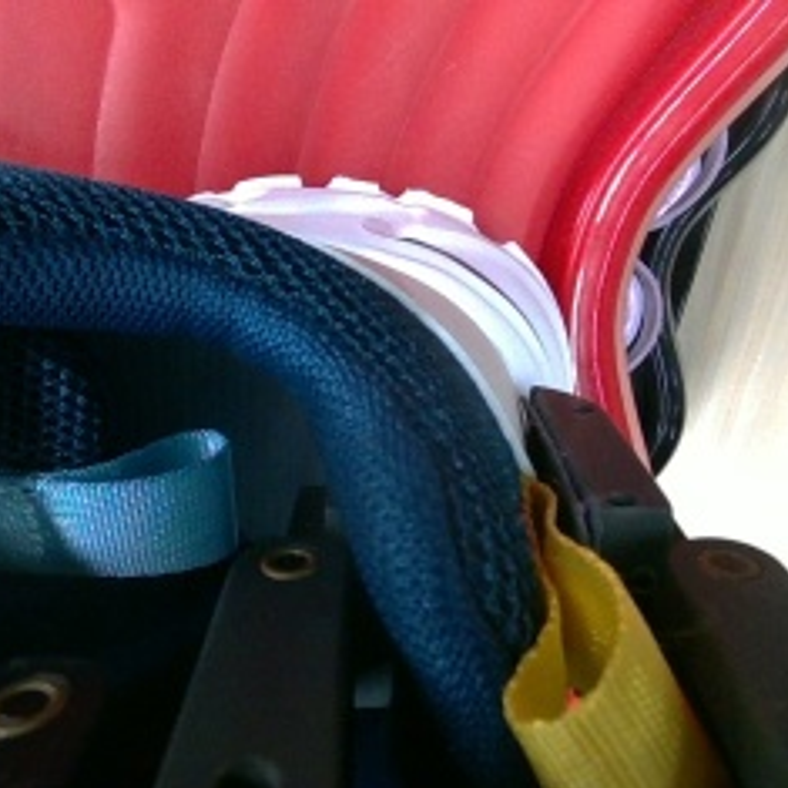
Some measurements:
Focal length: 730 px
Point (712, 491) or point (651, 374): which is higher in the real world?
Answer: It's point (651, 374).
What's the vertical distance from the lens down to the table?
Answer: It's 47.1 cm up.
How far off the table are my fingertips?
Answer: The drop is 36.5 cm.
